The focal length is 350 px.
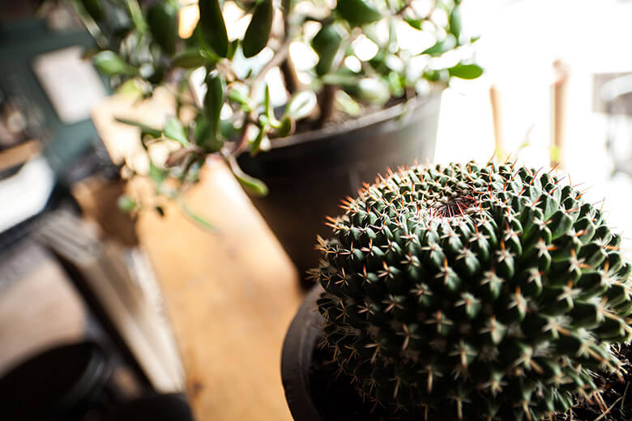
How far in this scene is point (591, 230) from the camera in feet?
0.90

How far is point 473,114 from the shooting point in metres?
0.85

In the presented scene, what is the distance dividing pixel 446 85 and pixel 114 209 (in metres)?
1.10

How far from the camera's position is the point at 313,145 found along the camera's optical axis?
0.53 meters

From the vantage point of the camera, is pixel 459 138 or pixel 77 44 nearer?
pixel 459 138

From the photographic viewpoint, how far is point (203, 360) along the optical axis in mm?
601

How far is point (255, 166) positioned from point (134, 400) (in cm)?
83

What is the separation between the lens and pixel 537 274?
241mm

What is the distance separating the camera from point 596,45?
1.35 m

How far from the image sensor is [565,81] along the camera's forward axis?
772 millimetres

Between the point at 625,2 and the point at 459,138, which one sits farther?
the point at 625,2

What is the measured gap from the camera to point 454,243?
0.26 meters

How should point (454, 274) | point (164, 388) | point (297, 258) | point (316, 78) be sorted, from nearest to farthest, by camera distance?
point (454, 274) < point (316, 78) < point (297, 258) < point (164, 388)

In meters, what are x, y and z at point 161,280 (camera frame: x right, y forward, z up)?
(-0.37, 0.85, -0.17)

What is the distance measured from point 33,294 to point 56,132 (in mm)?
2282

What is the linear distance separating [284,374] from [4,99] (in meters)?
4.93

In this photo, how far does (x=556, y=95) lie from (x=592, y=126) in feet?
2.15

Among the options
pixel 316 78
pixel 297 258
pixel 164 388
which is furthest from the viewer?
pixel 164 388

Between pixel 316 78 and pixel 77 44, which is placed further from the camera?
pixel 77 44

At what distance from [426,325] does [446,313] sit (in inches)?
0.6

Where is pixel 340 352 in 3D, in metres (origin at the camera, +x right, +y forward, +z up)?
(0.02, 0.31, -0.13)

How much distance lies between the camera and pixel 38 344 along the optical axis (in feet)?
8.00

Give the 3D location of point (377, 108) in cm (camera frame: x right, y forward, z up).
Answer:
(12, 72, 21)
